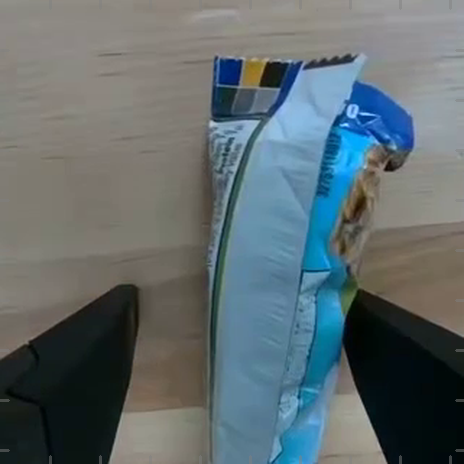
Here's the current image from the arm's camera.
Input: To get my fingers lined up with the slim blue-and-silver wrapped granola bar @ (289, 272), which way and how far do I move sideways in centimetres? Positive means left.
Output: -0.3
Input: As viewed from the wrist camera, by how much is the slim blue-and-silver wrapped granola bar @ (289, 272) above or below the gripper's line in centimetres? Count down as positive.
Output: -2.4
